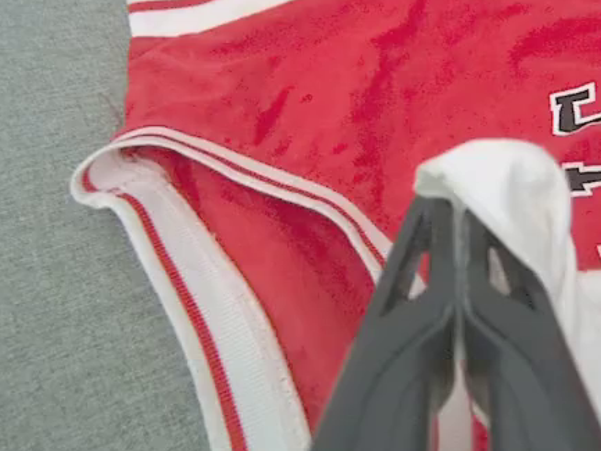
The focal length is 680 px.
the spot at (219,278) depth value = 8.3 inches
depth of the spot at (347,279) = 8.3 inches
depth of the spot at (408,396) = 2.7 inches
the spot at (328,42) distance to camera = 9.7 inches
